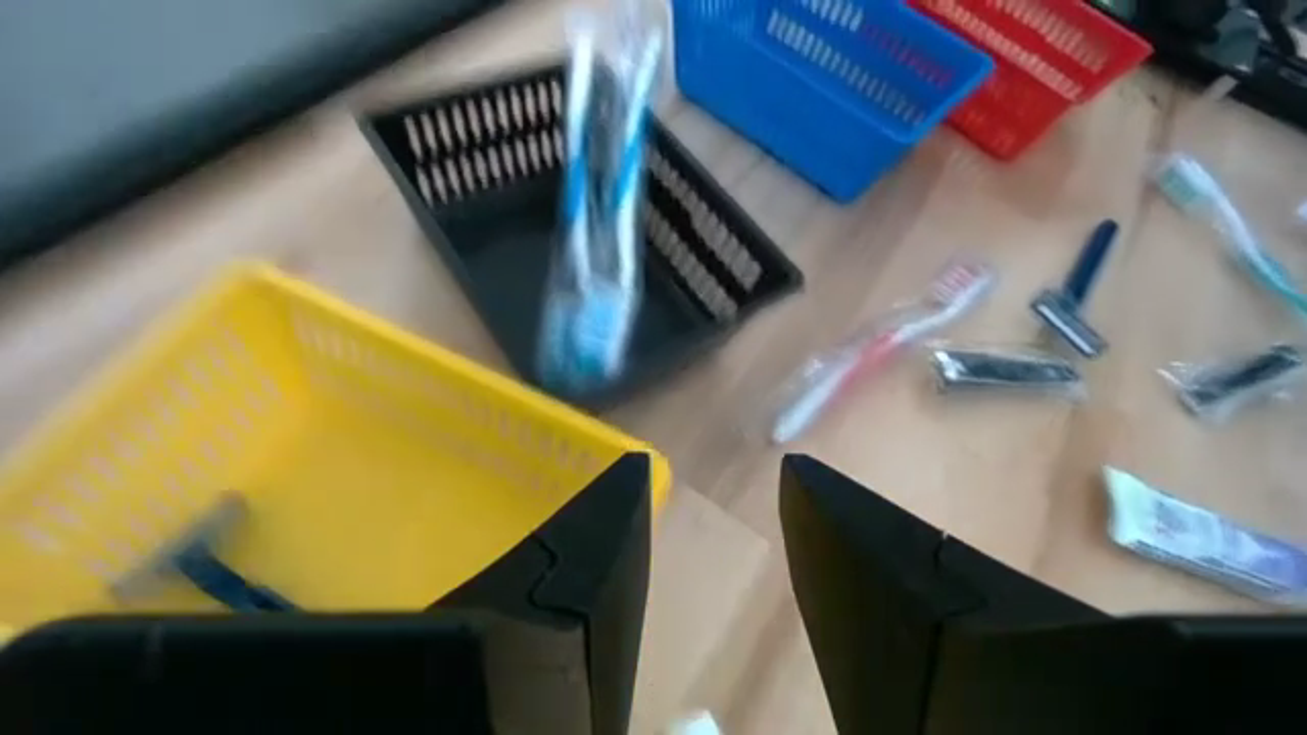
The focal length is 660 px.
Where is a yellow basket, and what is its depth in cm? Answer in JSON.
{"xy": [248, 450], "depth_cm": 22.7}
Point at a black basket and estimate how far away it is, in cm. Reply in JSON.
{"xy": [495, 274], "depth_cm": 29.1}
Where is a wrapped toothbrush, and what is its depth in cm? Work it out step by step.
Pixel: (603, 186)
Edges: (563, 191), (644, 200)
Apparent size = sqrt((644 - 563)^2 + (200 - 191)^2) = 81 px
True size ≈ 3.4 cm
Depth = focal length * true size / apparent size = 660 * 3.4 / 81 = 27.7 cm
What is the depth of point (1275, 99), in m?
0.50
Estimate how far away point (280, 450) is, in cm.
23.2
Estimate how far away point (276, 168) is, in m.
0.30
